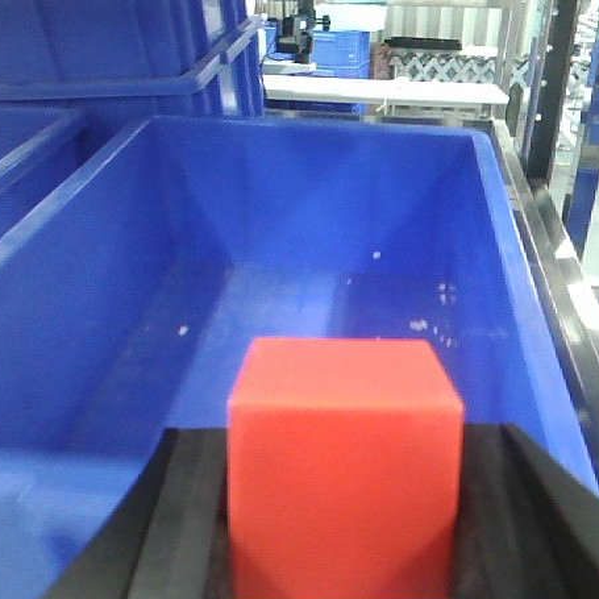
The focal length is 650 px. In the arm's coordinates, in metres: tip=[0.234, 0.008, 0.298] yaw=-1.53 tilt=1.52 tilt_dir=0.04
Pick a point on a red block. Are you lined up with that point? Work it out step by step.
Red block: pixel (345, 468)
Spot straight below the gripper: (339, 456)
Offset right in the picture: about 0.000 m
Offset up in the picture: about -0.023 m
Picture right, in the arm's axes = (cos(yaw), sin(yaw)) = (cos(-1.53), sin(-1.53)) = (0.041, -0.999)
Picture up, in the arm's axes = (-sin(yaw), cos(yaw)) = (0.999, 0.041)
Move = offset right * picture right + offset up * picture up = 0.000 * (0.041, -0.999) + (-0.023) * (0.999, 0.041) = (-0.023, -0.001) m
Goal = tip + move = (0.234, 0.008) + (-0.023, -0.001) = (0.211, 0.007) m
Length of the move = sqrt((-0.023)^2 + (-0.001)^2) = 0.023 m
Lined up (within 0.02 m)? 0.023 >= 0.02, so no
